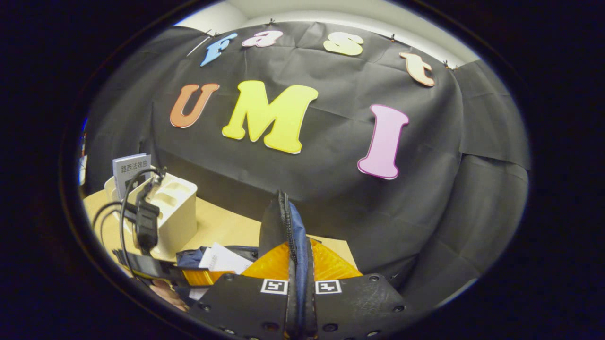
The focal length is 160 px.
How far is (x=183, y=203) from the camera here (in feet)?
1.054

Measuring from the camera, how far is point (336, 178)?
1.782ft

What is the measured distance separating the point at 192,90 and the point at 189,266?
0.900 meters

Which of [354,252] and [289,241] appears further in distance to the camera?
[354,252]

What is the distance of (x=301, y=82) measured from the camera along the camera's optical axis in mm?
499

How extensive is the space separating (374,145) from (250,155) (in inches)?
18.36

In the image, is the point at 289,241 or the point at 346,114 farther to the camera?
the point at 346,114

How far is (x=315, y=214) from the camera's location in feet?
1.974

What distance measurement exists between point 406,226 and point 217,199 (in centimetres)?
86.4

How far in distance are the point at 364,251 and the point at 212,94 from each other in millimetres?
1111

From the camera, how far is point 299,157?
0.556m

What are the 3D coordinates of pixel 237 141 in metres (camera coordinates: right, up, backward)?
(-0.251, 0.202, -0.585)

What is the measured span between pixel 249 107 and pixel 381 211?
71.9cm

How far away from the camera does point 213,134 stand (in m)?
0.590

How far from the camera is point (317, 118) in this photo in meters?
0.519

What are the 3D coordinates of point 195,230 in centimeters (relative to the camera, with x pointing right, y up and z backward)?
(-35.7, -18.3, -42.9)

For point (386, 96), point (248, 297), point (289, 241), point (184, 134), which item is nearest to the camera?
point (248, 297)

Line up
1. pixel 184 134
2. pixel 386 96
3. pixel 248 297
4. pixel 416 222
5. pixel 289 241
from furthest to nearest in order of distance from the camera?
pixel 184 134
pixel 416 222
pixel 386 96
pixel 289 241
pixel 248 297

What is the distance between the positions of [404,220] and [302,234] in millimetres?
608

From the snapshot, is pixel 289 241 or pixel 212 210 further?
pixel 212 210

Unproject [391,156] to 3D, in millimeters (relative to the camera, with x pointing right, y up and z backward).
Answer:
(327, 112, -472)

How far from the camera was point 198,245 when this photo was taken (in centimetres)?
38.8

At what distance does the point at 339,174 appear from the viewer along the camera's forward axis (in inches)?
21.20
